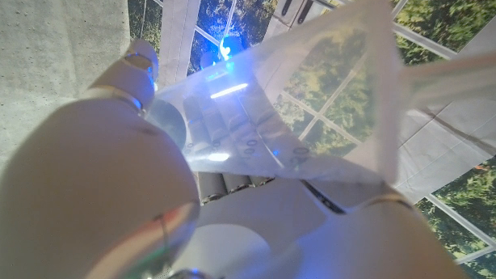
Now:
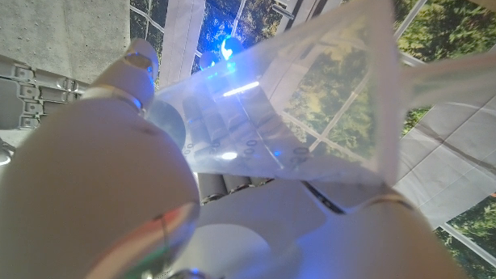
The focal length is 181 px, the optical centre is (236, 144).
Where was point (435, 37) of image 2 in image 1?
[436, 10]
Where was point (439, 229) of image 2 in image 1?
[424, 199]
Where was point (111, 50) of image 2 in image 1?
[109, 26]
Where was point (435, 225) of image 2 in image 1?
[421, 197]
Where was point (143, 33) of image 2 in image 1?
[141, 8]
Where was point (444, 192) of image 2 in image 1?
[432, 165]
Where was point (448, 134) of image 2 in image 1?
[440, 109]
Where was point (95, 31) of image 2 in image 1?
[93, 6]
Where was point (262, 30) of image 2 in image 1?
[263, 3]
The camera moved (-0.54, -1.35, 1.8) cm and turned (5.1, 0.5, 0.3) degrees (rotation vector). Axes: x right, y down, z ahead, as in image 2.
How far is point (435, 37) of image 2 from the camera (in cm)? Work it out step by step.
In image 1: (436, 10)
Lens distortion: small, but non-square pixels can throw off triangulation
Depth ≈ 29.6 cm
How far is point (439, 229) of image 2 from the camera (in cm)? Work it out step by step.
In image 1: (424, 199)
Lens distortion: small, but non-square pixels can throw off triangulation
Depth ≈ 35.4 cm
